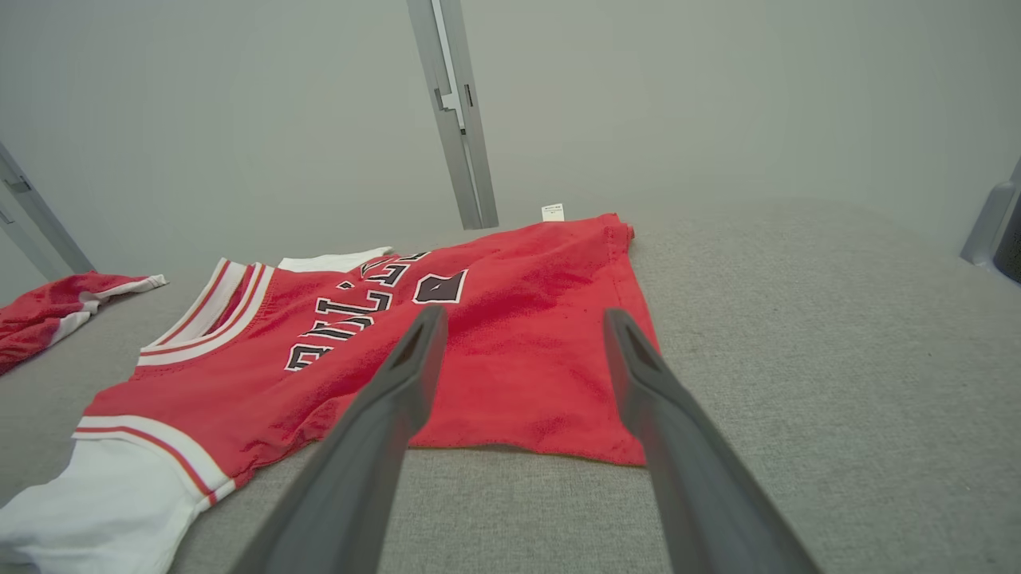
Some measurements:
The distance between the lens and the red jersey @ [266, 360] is 300 mm.
